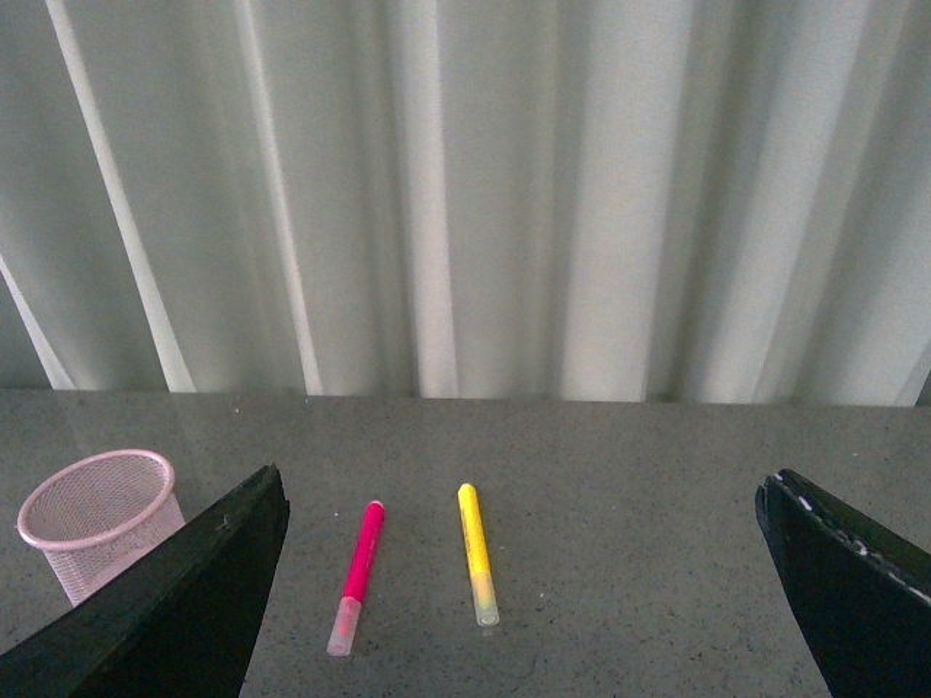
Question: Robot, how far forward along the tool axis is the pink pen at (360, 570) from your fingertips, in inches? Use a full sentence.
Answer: Looking down the gripper's axis, the fingertips are behind the pink pen at (360, 570) by 8.5 in.

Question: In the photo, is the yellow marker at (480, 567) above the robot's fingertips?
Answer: Nope.

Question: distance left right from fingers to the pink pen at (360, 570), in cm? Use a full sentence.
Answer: Seen from the wrist camera, the pink pen at (360, 570) is offset from the fingertips by 8.8 cm left.

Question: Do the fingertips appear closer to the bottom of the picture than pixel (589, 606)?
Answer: Nope.

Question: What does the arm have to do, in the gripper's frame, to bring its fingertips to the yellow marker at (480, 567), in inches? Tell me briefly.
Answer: You'd move 0.1 in right, 11.1 in down and 8.6 in forward.

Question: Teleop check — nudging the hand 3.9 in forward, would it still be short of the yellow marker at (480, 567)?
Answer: yep

